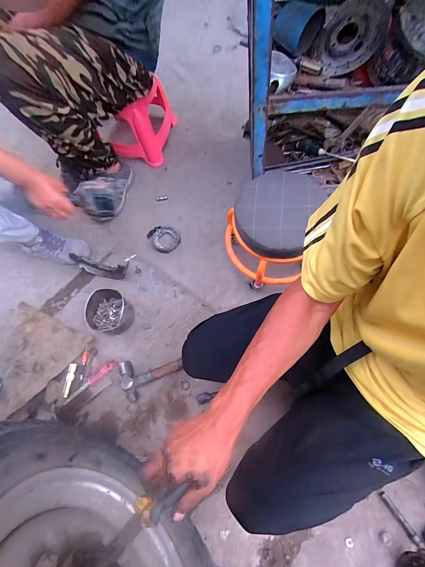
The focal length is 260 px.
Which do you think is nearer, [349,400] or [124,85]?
[349,400]

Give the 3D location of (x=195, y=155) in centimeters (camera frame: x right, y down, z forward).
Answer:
(-6.4, -52.7, 113.4)

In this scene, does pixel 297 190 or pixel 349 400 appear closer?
pixel 349 400

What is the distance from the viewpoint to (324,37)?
689 mm

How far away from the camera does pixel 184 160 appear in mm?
1116

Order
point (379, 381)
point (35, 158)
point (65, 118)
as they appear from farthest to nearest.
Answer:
point (35, 158) > point (65, 118) > point (379, 381)

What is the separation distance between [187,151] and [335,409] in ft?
3.59

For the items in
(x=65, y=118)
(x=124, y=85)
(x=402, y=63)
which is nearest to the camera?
(x=402, y=63)

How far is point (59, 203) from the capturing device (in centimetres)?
68.9

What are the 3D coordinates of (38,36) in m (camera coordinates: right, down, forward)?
(-0.392, -0.555, 0.664)

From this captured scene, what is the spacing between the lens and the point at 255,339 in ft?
1.30

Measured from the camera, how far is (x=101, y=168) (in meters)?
0.97

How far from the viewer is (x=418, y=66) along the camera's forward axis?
565mm

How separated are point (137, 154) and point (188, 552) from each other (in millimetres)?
1269

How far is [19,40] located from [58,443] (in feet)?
2.78

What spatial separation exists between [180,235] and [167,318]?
1.070 ft

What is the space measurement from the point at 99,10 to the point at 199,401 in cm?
108.2

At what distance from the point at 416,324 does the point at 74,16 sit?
98.4 centimetres

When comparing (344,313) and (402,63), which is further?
(402,63)

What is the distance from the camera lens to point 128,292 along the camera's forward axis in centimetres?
93.4

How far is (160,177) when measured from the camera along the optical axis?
1.08 meters

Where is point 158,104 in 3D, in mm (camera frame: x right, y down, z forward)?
(-218, -733, 1147)

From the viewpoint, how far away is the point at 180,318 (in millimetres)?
863
